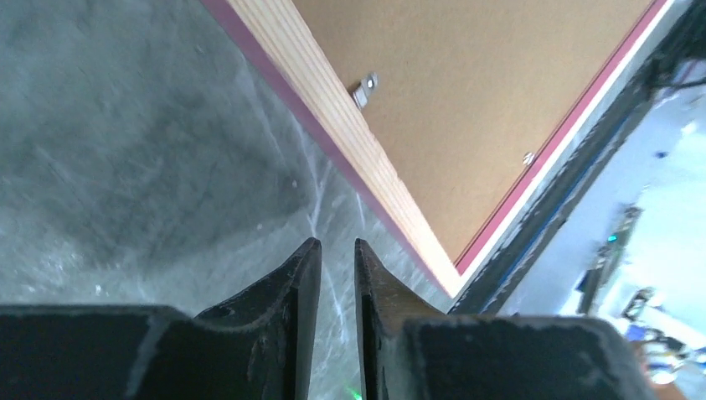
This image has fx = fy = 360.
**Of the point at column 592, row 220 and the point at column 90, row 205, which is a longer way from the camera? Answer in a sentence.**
The point at column 592, row 220 is further.

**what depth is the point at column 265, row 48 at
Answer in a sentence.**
The depth is 0.102 metres.

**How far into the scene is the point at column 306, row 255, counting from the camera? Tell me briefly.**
About 0.117 metres from the camera.

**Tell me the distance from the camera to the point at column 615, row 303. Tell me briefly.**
0.979 metres or so.

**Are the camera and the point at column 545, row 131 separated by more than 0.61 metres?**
no

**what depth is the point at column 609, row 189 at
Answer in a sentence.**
It's about 0.582 metres away.

